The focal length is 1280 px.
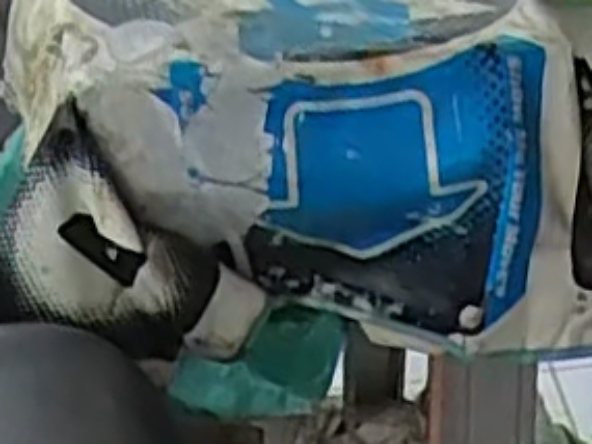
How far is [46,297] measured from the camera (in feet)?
2.886

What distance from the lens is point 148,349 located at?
932 millimetres

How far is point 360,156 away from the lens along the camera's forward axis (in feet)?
2.800

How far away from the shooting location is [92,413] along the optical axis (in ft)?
2.540

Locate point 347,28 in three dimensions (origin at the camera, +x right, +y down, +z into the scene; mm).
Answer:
(36, -133, 875)

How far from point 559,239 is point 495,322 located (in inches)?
3.18

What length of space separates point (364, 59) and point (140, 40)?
150mm

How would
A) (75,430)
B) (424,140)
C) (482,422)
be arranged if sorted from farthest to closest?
(482,422) > (424,140) > (75,430)

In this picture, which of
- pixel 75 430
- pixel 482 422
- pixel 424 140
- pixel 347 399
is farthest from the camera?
pixel 347 399

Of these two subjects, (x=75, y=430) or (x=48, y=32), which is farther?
(x=48, y=32)

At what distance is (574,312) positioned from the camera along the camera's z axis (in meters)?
0.923

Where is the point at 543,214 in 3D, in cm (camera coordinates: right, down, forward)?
(17.5, -0.5, 89.7)

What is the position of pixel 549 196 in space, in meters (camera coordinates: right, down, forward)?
(0.180, -0.018, 0.898)

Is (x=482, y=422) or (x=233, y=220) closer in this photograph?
(x=233, y=220)

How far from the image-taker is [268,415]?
1.560m

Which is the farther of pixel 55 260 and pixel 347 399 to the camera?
pixel 347 399

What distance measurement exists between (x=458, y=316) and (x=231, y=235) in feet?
0.568

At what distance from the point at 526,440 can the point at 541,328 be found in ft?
0.741

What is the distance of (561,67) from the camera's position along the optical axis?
33.86 inches

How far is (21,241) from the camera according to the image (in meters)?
0.849

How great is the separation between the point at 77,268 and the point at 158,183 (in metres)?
0.079

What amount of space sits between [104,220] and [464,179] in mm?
239

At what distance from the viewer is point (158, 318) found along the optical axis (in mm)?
895
